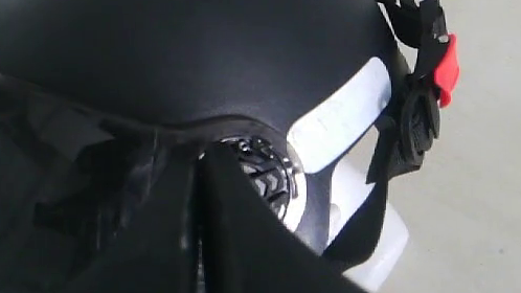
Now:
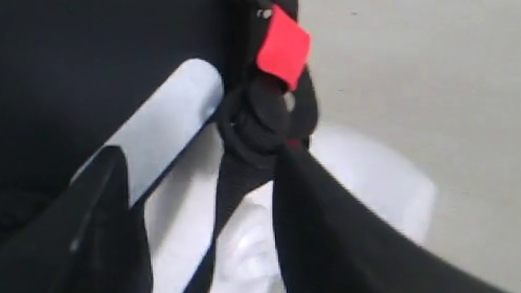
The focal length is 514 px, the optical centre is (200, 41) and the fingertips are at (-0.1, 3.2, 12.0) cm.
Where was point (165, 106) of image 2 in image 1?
[359, 89]
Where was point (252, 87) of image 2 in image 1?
[429, 96]
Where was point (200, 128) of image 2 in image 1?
[377, 116]
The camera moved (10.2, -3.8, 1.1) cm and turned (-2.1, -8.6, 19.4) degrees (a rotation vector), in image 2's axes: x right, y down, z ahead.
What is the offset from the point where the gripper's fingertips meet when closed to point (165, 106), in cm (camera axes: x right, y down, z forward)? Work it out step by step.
Same point in image 1: (359, 89)
Lens distortion: small
Without the rotation = (359, 89) rotated by (2.1, 8.6, -19.4) degrees = (451, 0)
Parallax in x = 451 − 165 = 286 px
Pixels from centre = 451 − 200 = 251 px
Depth = (focal length × move right − pixels from centre × move ahead) / parallax = (514 × 10.2 − 251 × 1.1) / 286 = (5242.8 − 276.1) / 286 = 4966.7 / 286 = 17.4 cm
Right of the camera = (x − centre x) × depth / focal length = (165 − 200) × 17.4 / 514 = -1.2 cm
Down from the camera = (y − centre y) × depth / focal length = (106 − 41) × 17.4 / 514 = 2.2 cm
From the fingertips = (right, down, depth) − fingertips = (-1.2, 2.2, 17.4) − (-0.1, 3.2, 12.0) = (-1.1, -1.0, 5.4) cm
Would closing now pinch that exact spot? no
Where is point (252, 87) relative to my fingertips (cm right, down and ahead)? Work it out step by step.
Same point in image 1: (429, 96)
Lens distortion: small
Without the rotation = (429, 96) rotated by (2.1, 8.6, -19.4) degrees = (530, -18)
Parallax in x = 530 − 252 = 278 px
Pixels from centre = 530 − 200 = 330 px
Depth = (focal length × move right − pixels from centre × move ahead) / parallax = (514 × 10.2 − 330 × 1.1) / 278 = (5242.8 − 363) / 278 = 4879.8 / 278 = 17.6 cm
Right of the camera = (x − centre x) × depth / focal length = (252 − 200) × 17.6 / 514 = 1.8 cm
Down from the camera = (y − centre y) × depth / focal length = (87 − 41) × 17.6 / 514 = 1.6 cm
From the fingertips = (right, down, depth) − fingertips = (1.8, 1.6, 17.6) − (-0.1, 3.2, 12.0) = (1.9, -1.6, 5.6) cm
Would closing now pinch that exact spot? no
